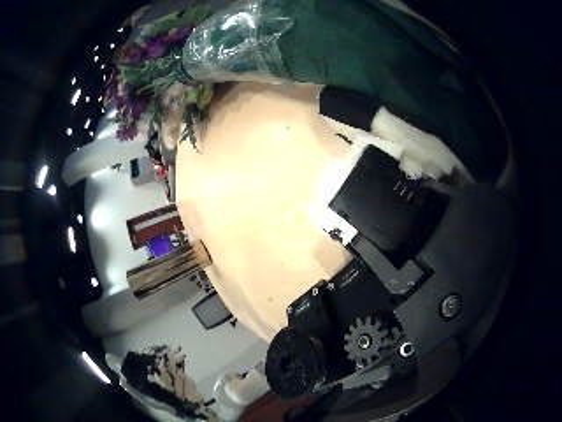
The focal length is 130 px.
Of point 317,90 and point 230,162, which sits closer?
point 317,90

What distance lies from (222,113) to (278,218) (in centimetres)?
15.6

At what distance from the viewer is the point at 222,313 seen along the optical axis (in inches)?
58.40

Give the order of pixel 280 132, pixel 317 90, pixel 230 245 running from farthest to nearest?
pixel 230 245
pixel 280 132
pixel 317 90

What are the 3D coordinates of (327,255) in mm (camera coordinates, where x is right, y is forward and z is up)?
(42, 103, -40)

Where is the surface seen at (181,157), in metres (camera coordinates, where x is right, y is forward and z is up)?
(-0.289, 0.332, 0.152)

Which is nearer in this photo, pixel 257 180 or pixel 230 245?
pixel 257 180

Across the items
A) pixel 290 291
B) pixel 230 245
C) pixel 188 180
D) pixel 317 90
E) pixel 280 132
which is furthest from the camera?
pixel 188 180

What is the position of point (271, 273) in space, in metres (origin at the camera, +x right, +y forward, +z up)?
(-0.008, 0.170, -0.089)

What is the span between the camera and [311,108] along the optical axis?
0.253ft

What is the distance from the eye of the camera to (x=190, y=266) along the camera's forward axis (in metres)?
0.341

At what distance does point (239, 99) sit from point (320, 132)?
10.6 centimetres

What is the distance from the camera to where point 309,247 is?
113mm

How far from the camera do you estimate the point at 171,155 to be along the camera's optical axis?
1.944m

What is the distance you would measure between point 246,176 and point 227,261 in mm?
224

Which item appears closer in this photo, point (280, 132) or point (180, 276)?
point (280, 132)

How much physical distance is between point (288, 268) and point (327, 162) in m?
0.116

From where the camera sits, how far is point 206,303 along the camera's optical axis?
4.835 ft

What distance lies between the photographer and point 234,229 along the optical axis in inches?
7.99

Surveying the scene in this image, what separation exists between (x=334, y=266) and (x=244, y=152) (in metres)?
0.141

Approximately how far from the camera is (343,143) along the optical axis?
0.072 m

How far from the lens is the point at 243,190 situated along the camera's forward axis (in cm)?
15.6
